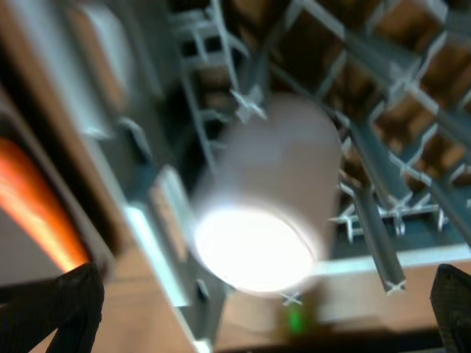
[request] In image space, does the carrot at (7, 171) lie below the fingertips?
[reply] No.
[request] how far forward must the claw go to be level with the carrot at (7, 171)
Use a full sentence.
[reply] Along where the gripper points, the separation between its tips and the carrot is 114 mm.
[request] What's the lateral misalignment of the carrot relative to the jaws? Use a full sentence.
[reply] The side offset from the fingertips to the carrot works out to 173 mm to the left.
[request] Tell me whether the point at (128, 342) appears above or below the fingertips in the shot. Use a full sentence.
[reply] In the shot, the point at (128, 342) is below the fingertips.
